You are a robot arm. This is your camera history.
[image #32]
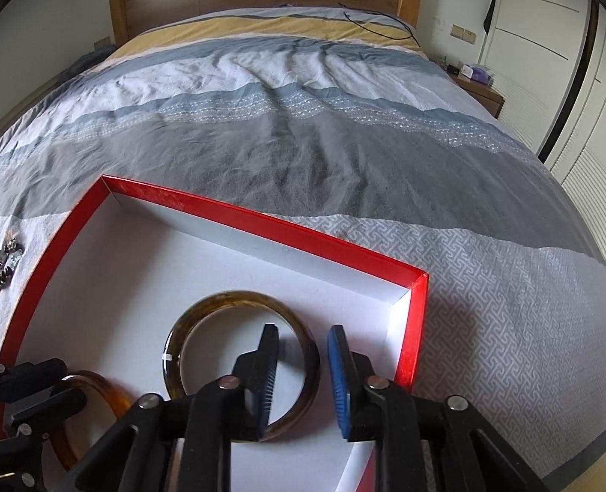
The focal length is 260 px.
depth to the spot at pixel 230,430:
5.9 cm
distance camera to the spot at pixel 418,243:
15.5 cm
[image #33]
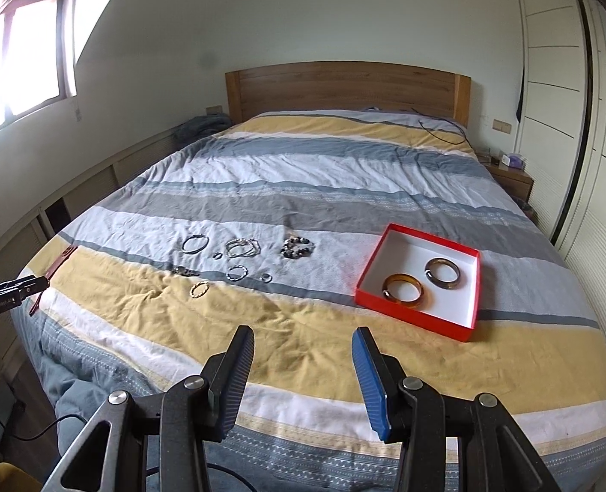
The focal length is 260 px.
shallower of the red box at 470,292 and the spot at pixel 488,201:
the red box at 470,292
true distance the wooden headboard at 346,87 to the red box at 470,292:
173.1 cm
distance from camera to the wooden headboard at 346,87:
163.6 cm
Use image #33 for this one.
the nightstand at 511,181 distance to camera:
134.2 cm
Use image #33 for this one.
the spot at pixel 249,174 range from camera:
93.0 cm
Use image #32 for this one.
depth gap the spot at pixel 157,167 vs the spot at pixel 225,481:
16.6 cm
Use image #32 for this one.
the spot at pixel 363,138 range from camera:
23.4 cm
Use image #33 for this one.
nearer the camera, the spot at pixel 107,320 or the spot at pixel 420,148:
the spot at pixel 107,320
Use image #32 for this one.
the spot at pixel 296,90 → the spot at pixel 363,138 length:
14.6 cm
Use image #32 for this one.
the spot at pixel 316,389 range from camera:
10.3 cm
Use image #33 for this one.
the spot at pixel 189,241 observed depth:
60.4 cm
